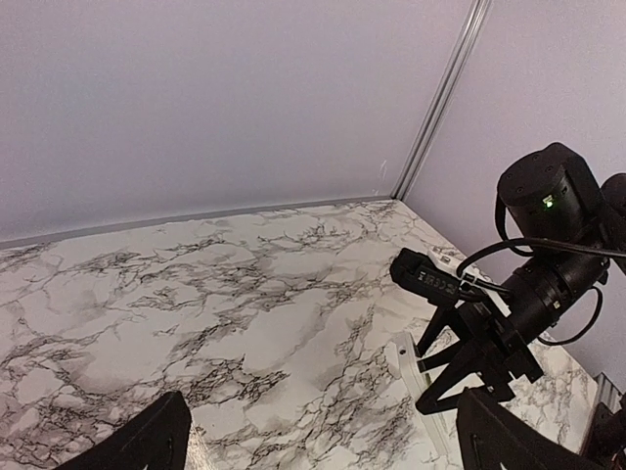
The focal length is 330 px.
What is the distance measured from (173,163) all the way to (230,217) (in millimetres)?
145

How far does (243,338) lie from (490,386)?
0.942 feet

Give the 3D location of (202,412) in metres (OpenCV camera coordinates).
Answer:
(-0.120, 0.176, 0.297)

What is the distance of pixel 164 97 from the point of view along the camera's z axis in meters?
0.424

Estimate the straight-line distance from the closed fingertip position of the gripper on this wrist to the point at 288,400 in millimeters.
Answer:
279

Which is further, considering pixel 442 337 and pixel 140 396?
pixel 442 337

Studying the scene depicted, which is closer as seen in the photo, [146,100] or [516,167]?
[516,167]

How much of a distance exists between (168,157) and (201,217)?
0.407 feet

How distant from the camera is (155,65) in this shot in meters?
0.385

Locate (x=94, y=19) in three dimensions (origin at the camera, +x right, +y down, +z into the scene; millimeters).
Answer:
(-291, -289, 292)

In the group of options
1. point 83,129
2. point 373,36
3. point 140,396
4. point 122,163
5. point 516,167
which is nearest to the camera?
point 516,167

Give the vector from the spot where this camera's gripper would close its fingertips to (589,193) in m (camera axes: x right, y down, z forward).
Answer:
(0.193, -0.088, 0.088)

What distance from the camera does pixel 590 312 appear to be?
21.19 inches

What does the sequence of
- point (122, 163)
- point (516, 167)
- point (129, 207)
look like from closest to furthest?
1. point (516, 167)
2. point (122, 163)
3. point (129, 207)

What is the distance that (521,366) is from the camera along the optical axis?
0.654ft

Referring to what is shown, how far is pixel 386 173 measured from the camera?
2.790 ft

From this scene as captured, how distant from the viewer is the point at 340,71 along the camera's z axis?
22.65 inches

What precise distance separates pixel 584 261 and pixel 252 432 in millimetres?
345

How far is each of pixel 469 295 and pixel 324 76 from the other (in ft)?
1.608

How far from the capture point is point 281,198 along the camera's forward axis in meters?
0.691

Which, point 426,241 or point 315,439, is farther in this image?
point 426,241

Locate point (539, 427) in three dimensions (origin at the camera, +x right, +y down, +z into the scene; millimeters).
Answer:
(344, 289, 381)

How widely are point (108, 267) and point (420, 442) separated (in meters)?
0.470

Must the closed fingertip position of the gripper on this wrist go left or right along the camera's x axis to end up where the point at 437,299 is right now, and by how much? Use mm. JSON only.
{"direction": "right", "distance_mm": 85}

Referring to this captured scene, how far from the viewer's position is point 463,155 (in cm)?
76.6

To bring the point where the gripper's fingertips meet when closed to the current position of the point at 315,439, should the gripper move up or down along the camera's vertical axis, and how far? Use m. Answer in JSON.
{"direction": "down", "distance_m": 0.157}

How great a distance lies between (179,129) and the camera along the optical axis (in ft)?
1.543
